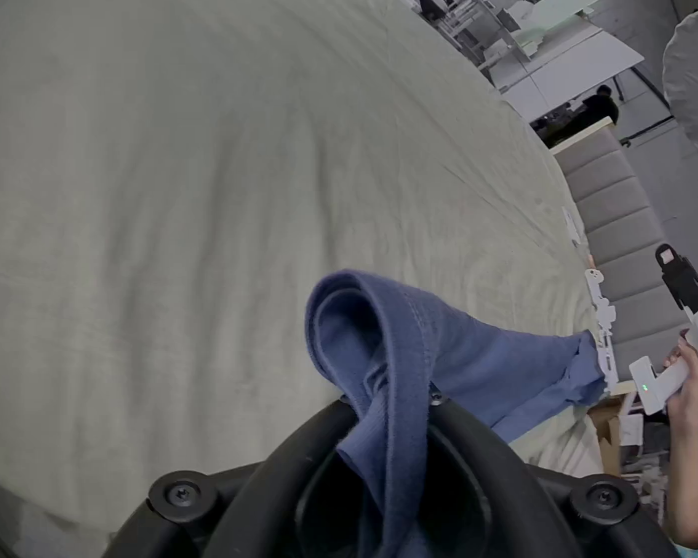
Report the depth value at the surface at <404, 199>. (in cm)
26.9
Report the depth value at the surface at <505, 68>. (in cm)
282.1
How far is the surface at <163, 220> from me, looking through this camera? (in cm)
14.2
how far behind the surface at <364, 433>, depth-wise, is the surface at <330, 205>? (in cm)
13.9
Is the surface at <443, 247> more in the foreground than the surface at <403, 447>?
No
